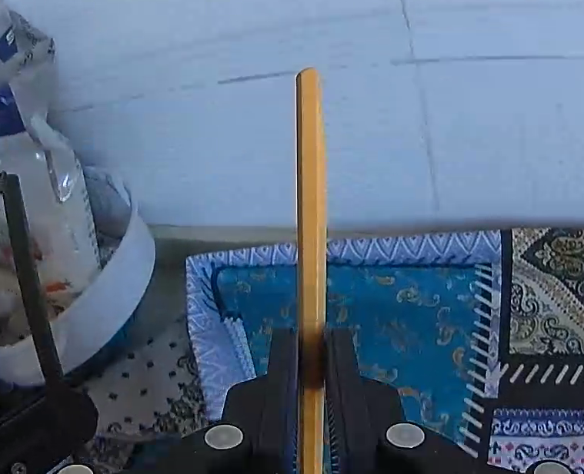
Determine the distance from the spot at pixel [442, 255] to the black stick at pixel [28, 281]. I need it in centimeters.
24.2 cm
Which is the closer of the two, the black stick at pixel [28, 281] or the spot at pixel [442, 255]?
The black stick at pixel [28, 281]
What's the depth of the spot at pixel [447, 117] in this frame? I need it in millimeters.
253 mm
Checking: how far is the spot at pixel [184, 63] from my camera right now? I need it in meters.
0.286 m
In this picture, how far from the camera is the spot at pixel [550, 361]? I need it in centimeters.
26.4 cm
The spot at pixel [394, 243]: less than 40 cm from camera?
Yes
